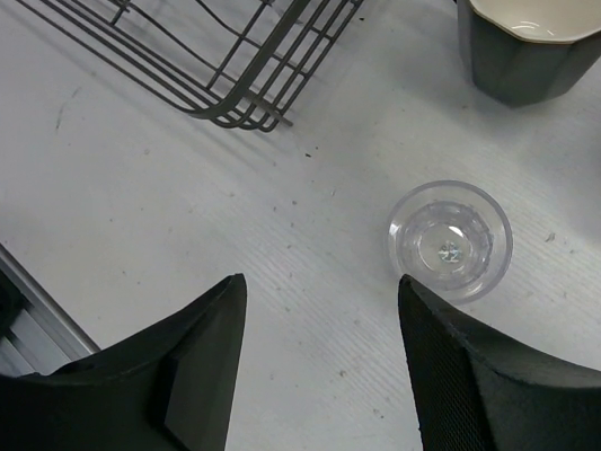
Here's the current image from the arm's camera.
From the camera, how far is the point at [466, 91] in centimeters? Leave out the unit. 29.1
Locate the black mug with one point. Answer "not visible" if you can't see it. [551, 14]
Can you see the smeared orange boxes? no
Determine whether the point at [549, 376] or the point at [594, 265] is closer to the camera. point at [549, 376]
